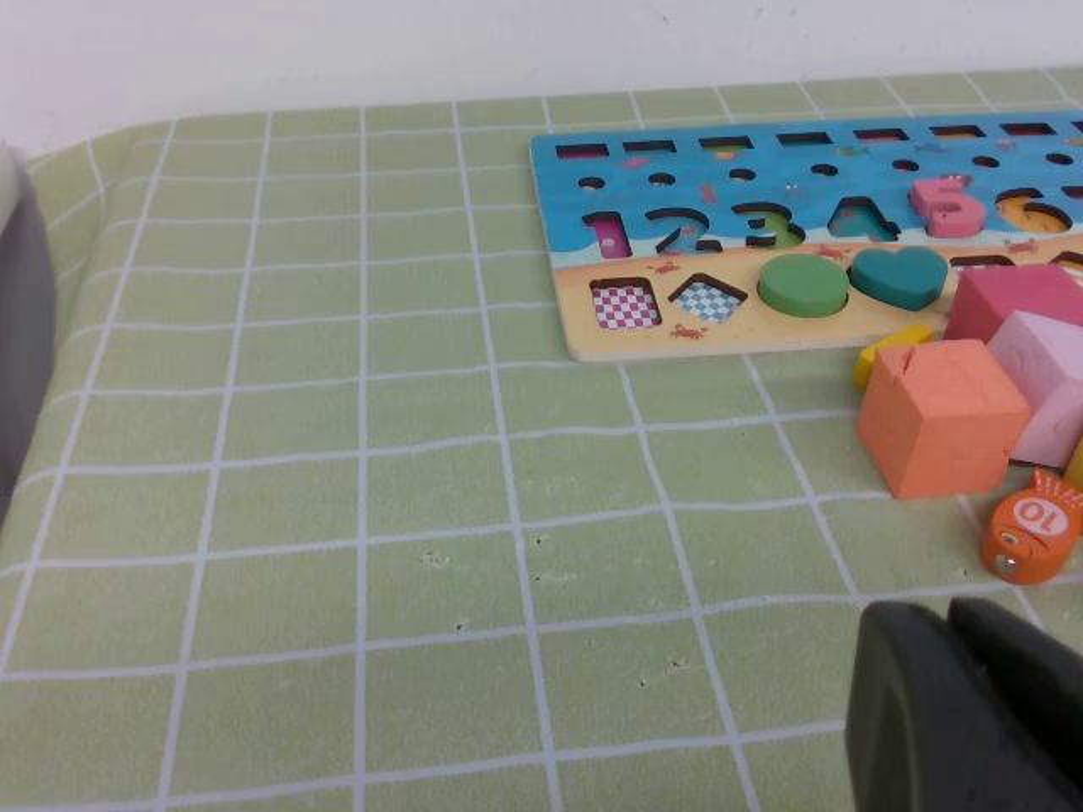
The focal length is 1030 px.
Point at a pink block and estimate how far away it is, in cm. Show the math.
Position in the image: (1036, 347)
Edge pixels: (1035, 315), (1035, 462)
Span in pixels = 462 - 315 = 147 px
True span ≈ 4.7 cm
Distance from the camera = focal length * true span / span in pixels = 1030 * 4.7 / 147 = 32.9 cm
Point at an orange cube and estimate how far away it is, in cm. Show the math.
Position in the image: (941, 422)
Edge pixels: (858, 427), (1029, 409)
Span in pixels = sqrt((1029 - 858)^2 + (427 - 409)^2) = 172 px
True span ≈ 5.2 cm
Distance from the camera = focal length * true span / span in pixels = 1030 * 5.2 / 172 = 31.1 cm
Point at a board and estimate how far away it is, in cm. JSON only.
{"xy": [667, 220], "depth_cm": 45.0}
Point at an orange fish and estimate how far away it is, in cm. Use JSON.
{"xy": [1036, 525], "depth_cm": 29.8}
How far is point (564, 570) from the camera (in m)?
0.30
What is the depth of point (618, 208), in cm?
45.6
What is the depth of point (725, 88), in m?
0.57
